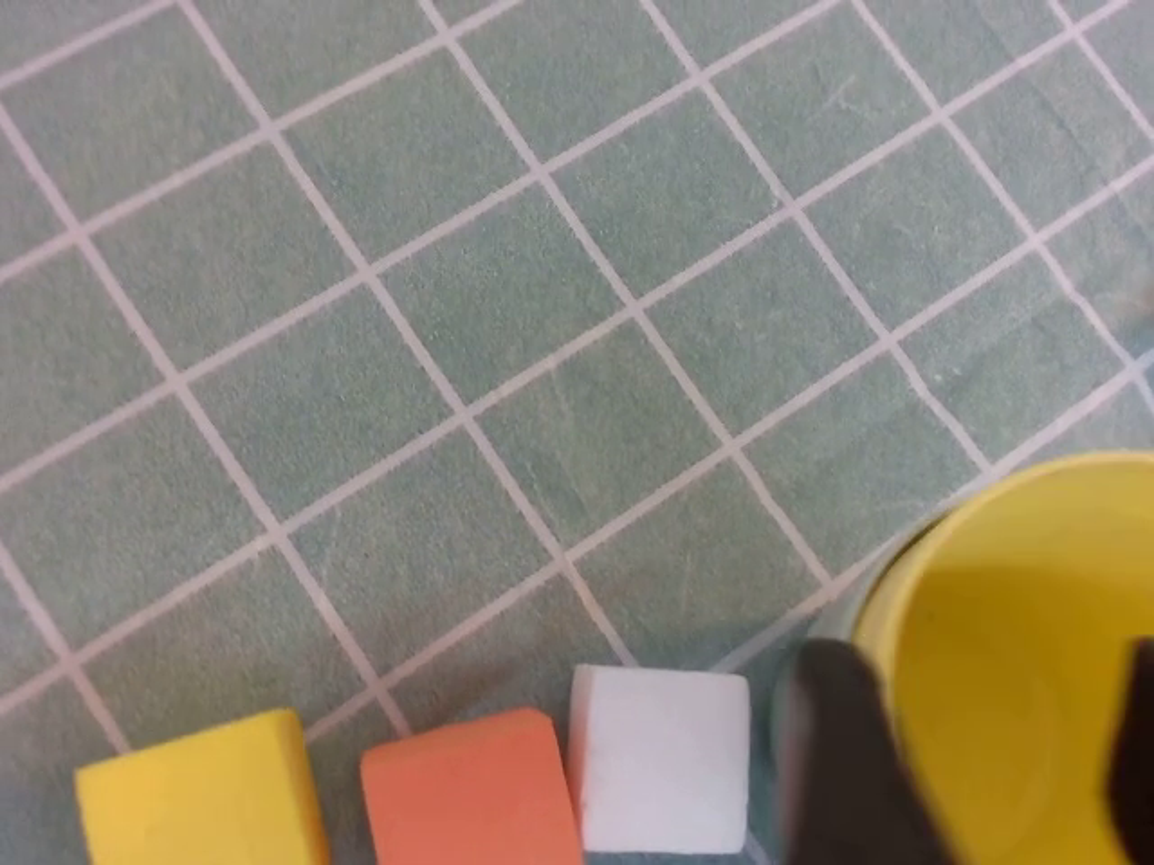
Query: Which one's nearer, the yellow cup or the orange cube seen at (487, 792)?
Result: Pretty sure it's the orange cube.
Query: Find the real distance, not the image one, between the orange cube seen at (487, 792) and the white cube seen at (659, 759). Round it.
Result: I'd say 4 cm.
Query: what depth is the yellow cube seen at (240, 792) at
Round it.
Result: Around 20 cm.
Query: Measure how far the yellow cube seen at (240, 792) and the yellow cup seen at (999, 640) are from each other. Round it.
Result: It comes to 16 cm.
